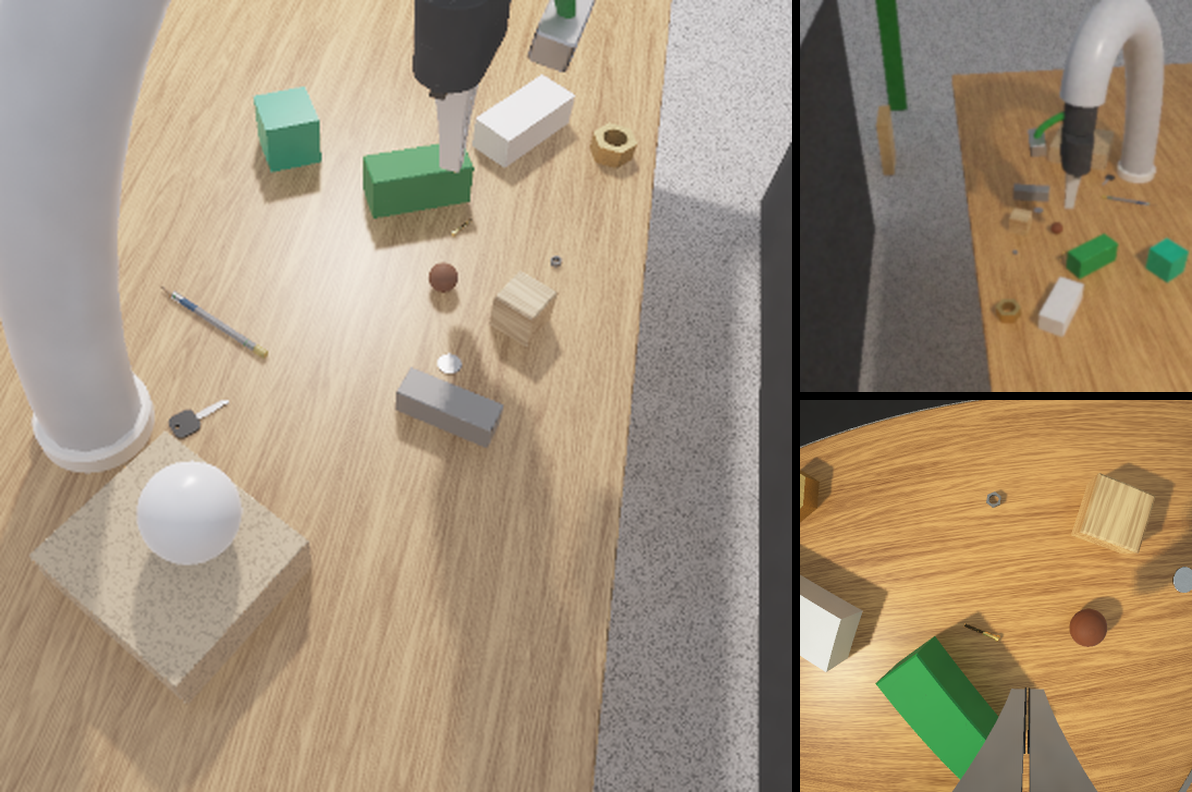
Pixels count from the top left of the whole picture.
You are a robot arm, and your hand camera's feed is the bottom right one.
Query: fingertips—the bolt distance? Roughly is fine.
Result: Looks like 4 inches.
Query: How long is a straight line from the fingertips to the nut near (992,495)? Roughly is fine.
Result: 6 inches away.
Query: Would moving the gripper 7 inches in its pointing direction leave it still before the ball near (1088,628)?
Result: no
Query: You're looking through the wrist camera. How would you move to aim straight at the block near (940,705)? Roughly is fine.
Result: Roughly 2 inches left and 1 inch down.
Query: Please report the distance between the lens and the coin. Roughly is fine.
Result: 9 inches from the camera.
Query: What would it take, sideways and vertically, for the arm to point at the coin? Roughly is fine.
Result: You'd go 5 inches right and 2 inches up.
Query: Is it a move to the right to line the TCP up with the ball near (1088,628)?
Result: yes
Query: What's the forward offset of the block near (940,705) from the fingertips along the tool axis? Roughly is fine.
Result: Still 2 inches.
